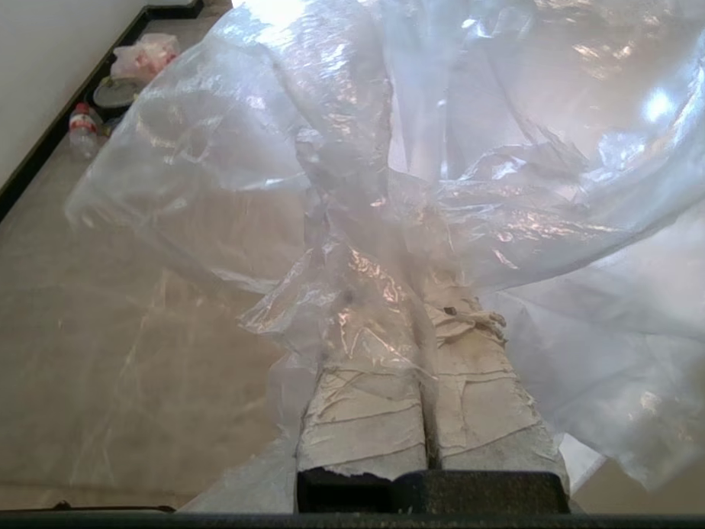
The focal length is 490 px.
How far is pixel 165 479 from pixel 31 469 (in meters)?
0.221

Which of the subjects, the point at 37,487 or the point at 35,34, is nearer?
the point at 37,487

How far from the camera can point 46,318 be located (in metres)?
0.961

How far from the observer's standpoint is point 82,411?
82.9 centimetres

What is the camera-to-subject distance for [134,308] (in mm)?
960

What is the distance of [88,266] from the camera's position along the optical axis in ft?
3.412

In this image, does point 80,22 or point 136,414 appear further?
point 80,22

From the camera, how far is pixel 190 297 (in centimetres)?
95.8

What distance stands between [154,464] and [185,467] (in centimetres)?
5.0

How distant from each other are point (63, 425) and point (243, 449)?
12.24 inches

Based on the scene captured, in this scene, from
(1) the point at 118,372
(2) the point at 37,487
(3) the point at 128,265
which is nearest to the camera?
(2) the point at 37,487

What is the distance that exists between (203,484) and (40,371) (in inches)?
15.46

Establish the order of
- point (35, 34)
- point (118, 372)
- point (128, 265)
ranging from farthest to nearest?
1. point (35, 34)
2. point (128, 265)
3. point (118, 372)

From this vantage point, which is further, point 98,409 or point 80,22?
point 80,22

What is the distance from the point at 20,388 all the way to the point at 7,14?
0.904 metres

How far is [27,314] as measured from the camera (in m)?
0.974

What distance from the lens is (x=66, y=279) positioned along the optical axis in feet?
3.366

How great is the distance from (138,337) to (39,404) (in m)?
0.189

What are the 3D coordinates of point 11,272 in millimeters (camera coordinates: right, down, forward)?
(-721, 18, 1048)

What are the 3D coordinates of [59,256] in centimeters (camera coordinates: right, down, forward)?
(-63.0, -1.7, 106.7)

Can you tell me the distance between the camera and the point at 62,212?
113.5 cm

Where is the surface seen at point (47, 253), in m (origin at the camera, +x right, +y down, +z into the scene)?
(-0.663, -0.023, 1.077)

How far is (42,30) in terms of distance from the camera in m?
1.288
